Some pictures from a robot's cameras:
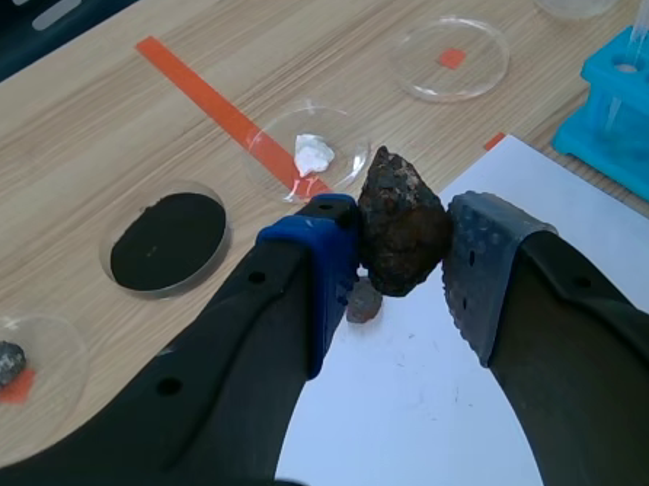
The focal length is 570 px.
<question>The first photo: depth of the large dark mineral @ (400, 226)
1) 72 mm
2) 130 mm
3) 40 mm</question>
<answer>2</answer>
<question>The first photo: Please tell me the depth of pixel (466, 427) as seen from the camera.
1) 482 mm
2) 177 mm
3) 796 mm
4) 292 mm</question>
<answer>4</answer>
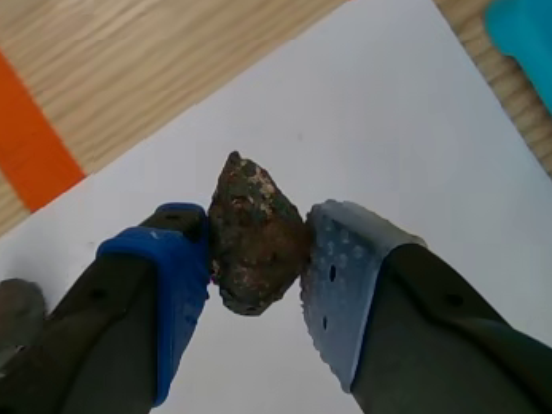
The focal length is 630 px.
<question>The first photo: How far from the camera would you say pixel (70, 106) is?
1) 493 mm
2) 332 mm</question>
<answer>1</answer>
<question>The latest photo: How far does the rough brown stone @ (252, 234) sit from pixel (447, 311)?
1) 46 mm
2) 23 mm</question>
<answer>1</answer>
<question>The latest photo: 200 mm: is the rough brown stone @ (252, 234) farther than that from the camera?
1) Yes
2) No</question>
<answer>2</answer>
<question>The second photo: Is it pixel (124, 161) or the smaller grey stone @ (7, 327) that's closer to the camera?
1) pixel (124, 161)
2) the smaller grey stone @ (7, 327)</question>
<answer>2</answer>
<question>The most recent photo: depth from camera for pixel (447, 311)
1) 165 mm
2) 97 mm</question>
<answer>2</answer>
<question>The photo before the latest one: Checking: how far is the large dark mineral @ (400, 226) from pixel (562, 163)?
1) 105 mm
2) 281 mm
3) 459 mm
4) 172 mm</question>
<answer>2</answer>
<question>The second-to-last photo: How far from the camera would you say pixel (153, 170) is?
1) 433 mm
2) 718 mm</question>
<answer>1</answer>
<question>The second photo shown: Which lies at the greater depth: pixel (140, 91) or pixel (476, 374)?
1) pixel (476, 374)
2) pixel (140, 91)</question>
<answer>2</answer>
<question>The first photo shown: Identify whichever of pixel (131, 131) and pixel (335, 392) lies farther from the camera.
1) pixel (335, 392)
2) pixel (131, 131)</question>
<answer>2</answer>
